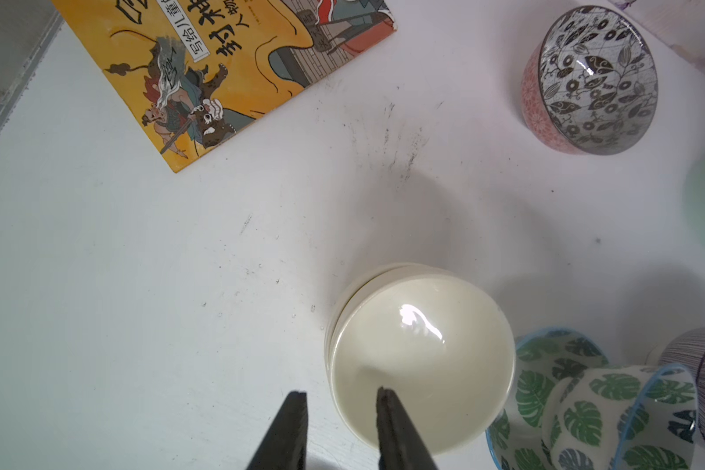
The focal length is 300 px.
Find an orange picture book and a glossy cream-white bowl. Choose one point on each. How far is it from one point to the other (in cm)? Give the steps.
Orange picture book: pixel (206, 49), depth ≈ 23.5 cm
Glossy cream-white bowl: pixel (452, 364), depth ≈ 20.8 cm
Offset across the image ≈ 29.0 cm
Depth offset = 23.5 - 20.8 = 2.7 cm
Distance = √(offset across the image² + depth offset²) = √(29.0² + 2.7²) = 29.1 cm
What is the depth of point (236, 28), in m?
0.240
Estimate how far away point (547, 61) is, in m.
0.280
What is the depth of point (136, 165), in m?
0.233
